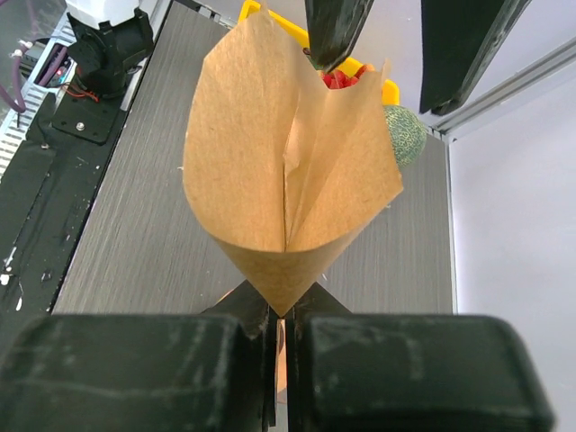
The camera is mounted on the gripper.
Query: Please report the distance between the lens and the spot at 241,66. Answer in millimeters. Number only.
Result: 80
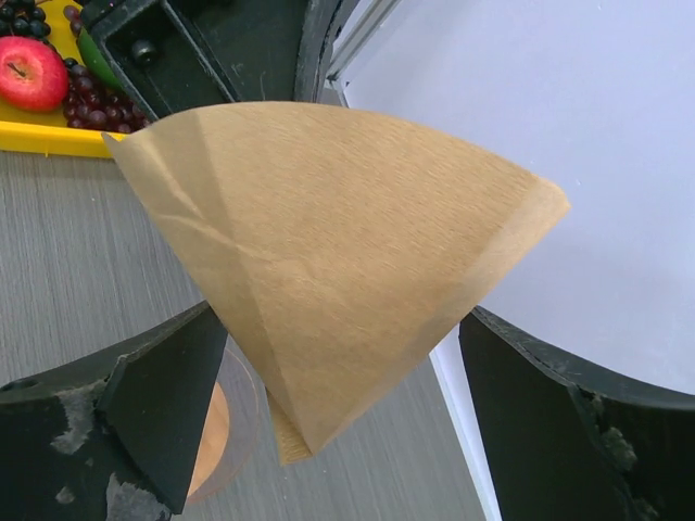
Query: Please report the distance between the lens and the spot at 200,155. Answer in millimeters. Number only.
Result: 104
